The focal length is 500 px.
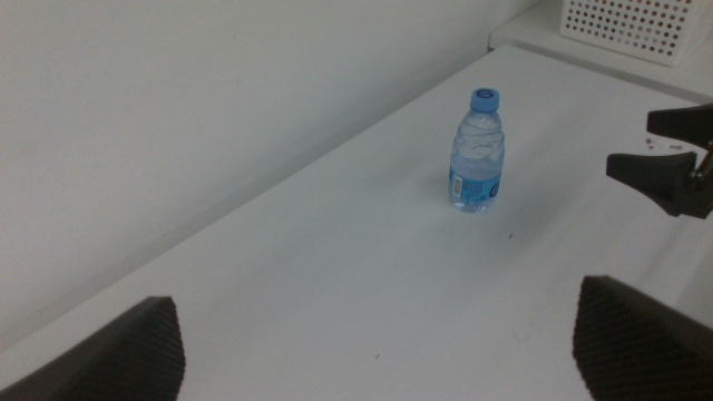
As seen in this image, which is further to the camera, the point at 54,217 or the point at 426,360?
the point at 54,217

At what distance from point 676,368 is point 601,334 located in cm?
2.4

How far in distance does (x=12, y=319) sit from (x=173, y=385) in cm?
60.0

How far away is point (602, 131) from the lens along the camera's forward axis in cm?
75.4

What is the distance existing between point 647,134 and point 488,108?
32.2 cm

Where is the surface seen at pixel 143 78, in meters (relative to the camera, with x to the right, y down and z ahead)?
(-0.238, -0.136, 0.552)

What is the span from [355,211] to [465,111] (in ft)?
0.94

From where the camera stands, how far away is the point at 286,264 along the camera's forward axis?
603mm

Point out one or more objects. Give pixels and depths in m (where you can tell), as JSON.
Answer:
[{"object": "water bottle", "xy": [479, 150]}, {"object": "white perforated basket", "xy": [635, 23], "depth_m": 0.855}, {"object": "table", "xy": [335, 291], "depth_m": 0.571}]

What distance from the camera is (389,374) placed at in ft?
1.63

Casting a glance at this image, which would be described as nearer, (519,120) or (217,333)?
(217,333)

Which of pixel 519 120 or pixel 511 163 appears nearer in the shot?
pixel 511 163

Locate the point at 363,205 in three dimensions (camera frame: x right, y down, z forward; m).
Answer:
(0.003, 0.003, 0.668)

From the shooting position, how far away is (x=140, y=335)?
10.0 cm

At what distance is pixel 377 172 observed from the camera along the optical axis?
71.7cm

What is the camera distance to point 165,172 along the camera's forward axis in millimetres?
630

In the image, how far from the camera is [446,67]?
3.057 ft

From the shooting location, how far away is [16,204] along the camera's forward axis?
1.728 ft
